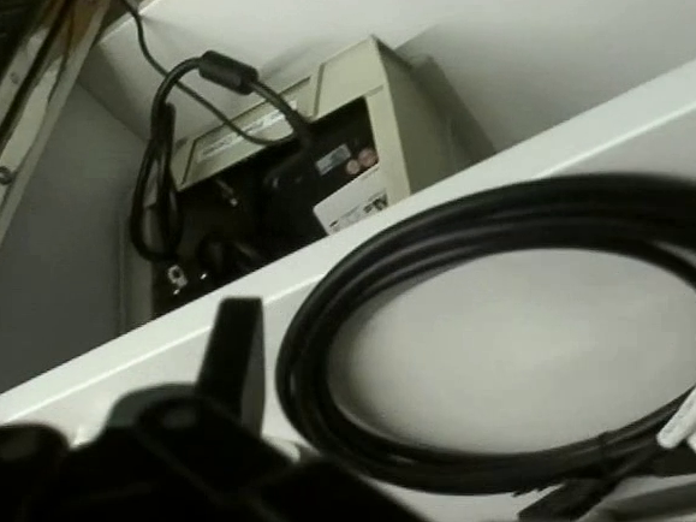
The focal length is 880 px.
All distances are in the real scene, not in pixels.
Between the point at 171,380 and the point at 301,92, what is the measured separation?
264 mm

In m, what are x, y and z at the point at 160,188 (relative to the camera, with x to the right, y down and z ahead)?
(-0.113, -0.043, 0.530)

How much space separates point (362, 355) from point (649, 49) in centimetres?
34.9

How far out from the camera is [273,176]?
1.650ft

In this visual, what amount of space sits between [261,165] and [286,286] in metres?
0.264

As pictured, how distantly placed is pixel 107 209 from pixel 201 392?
1.625ft

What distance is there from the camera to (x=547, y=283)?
0.846 feet

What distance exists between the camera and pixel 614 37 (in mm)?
541

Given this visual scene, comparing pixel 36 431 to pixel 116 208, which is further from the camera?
pixel 116 208

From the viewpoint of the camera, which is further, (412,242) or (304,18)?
(304,18)

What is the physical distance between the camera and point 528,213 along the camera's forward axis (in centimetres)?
22.9

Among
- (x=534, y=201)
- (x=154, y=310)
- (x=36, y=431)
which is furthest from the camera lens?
(x=154, y=310)

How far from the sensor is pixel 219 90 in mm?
529

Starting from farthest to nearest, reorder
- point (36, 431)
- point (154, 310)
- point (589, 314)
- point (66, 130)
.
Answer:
point (66, 130), point (154, 310), point (589, 314), point (36, 431)

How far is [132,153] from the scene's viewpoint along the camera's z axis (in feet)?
2.061

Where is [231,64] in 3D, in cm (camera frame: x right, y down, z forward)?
(-6.7, -11.2, 50.6)

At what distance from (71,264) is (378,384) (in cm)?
29.8

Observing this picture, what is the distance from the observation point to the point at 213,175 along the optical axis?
536 millimetres

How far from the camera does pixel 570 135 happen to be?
0.755ft

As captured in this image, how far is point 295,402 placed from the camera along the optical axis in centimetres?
28.9

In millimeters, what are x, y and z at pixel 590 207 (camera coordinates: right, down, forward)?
(62, -14, 226)

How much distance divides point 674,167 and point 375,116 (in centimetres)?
27.5
